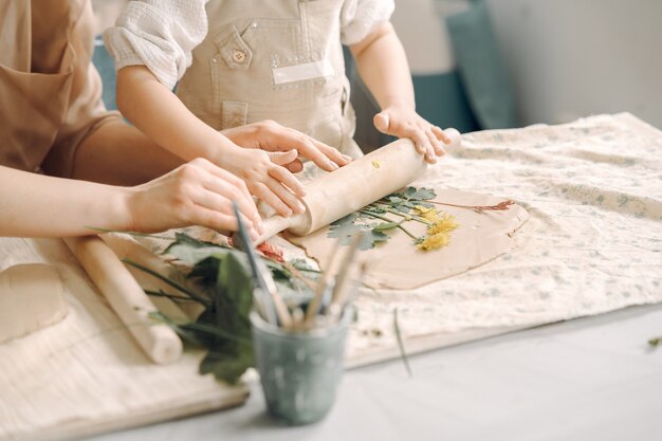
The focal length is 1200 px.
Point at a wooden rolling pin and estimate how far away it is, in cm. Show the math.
Position in the image: (355, 186)
Opposite edges: (258, 239), (457, 131)
Apparent size = √((457 − 258)² + (239 − 131)²) = 226 px
True size ≈ 32.1 cm
Distance from the camera = focal length × true size ÷ apparent size = 1200 × 32.1 ÷ 226 = 170.4 cm
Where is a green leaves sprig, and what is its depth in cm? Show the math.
Position in the image: (222, 302)
Opposite edges: (212, 243), (235, 381)
Apparent size = √((235 − 212)² + (381 − 243)²) = 140 px
True size ≈ 15.2 cm
Distance from the camera = focal length × true size ÷ apparent size = 1200 × 15.2 ÷ 140 = 130.3 cm
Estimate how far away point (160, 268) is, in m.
1.458
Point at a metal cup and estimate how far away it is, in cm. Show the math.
Position in the image: (299, 368)
Opposite edges: (299, 332), (299, 424)
Apparent size = 424 − 332 = 92 px
True size ≈ 9.1 cm
Distance from the camera = focal length × true size ÷ apparent size = 1200 × 9.1 ÷ 92 = 118.7 cm
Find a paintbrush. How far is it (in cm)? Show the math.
Position in the image: (263, 281)
Opposite edges: (233, 201), (283, 327)
Apparent size = √((283 − 233)² + (327 − 201)²) = 136 px
True size ≈ 13.5 cm
Distance from the camera = focal length × true size ÷ apparent size = 1200 × 13.5 ÷ 136 = 119.1 cm
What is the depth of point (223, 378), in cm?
125.8
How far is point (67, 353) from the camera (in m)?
1.311
